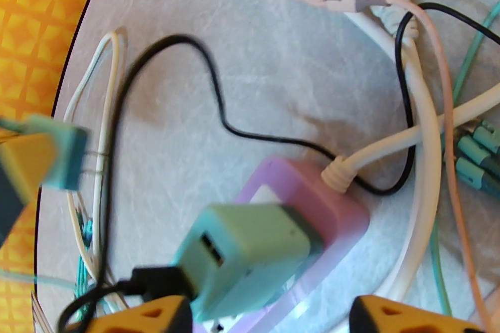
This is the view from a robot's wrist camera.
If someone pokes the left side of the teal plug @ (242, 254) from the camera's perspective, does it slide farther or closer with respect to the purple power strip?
closer
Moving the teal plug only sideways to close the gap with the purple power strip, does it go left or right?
right
